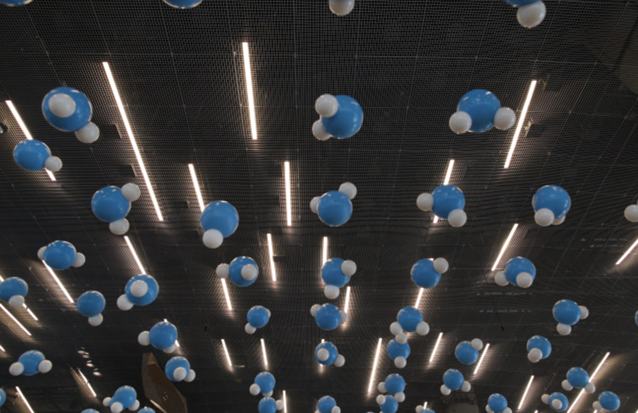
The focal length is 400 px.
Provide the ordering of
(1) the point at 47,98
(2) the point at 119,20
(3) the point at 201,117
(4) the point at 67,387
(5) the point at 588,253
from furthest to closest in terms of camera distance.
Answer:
(4) the point at 67,387
(5) the point at 588,253
(3) the point at 201,117
(2) the point at 119,20
(1) the point at 47,98

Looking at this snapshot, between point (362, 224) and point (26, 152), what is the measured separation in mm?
4179

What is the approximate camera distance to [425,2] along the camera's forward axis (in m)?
4.00

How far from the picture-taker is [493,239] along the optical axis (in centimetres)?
639

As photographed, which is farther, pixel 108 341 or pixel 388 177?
pixel 108 341

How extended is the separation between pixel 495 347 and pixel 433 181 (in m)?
4.95

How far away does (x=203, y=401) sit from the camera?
9717 millimetres

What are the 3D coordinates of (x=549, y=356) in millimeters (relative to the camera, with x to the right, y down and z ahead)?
(4974, 3231, 8645)

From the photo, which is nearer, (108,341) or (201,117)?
(201,117)

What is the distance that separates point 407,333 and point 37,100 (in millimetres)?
6874

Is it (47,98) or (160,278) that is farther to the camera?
(160,278)

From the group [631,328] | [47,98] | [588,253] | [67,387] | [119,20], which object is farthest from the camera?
[67,387]

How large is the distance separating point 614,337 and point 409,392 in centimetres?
449

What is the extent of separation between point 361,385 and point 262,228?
5429mm

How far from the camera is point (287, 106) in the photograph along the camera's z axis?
15.6 ft

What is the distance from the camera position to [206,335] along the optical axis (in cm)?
815

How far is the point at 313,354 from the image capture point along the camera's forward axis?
843 centimetres

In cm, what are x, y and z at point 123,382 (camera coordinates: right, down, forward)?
(-450, 407, 927)

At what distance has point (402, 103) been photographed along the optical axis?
4780 millimetres

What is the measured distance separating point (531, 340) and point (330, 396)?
5159 millimetres

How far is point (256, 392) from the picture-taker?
7.52 m

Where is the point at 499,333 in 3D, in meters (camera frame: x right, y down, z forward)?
(3.71, 2.62, 8.25)

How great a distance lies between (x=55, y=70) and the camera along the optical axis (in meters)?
4.40
